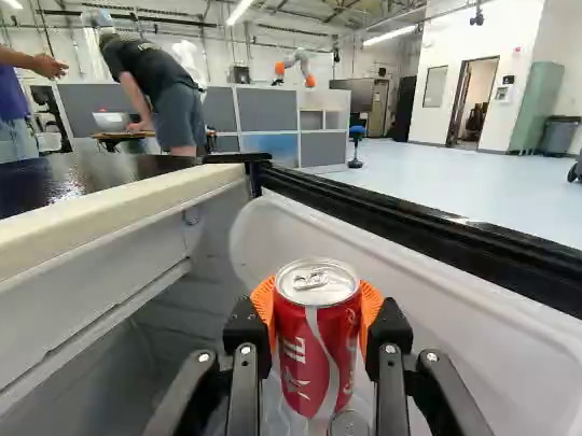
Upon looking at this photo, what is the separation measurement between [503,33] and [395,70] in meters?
3.06

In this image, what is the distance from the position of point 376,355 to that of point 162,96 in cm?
227.0

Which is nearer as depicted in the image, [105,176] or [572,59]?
[105,176]

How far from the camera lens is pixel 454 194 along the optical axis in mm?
3178

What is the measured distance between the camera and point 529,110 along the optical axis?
526.8cm

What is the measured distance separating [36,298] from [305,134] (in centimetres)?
406.5

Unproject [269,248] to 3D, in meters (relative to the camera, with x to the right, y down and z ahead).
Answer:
(-0.028, 0.042, 0.358)

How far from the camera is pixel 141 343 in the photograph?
0.63m

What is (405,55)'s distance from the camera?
7946 millimetres

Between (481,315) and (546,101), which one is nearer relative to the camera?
(481,315)

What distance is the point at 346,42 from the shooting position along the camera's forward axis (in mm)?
8240

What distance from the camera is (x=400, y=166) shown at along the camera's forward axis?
4.89 meters

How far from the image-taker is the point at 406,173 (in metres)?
4.30

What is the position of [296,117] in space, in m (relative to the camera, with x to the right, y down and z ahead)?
(0.104, -1.440, 3.916)

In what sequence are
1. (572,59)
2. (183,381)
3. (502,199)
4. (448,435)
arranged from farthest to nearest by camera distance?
1. (572,59)
2. (502,199)
3. (183,381)
4. (448,435)

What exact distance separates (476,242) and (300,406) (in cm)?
16.7

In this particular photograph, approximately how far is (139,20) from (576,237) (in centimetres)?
928.5

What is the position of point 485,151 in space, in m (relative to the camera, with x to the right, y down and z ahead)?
(4.841, -1.676, 6.064)

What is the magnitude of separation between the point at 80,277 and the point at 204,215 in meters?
0.19

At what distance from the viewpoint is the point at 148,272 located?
36.7 centimetres

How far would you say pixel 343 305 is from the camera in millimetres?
149

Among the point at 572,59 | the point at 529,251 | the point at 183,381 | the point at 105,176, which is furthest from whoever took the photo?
the point at 572,59

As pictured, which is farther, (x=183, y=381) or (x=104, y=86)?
(x=104, y=86)
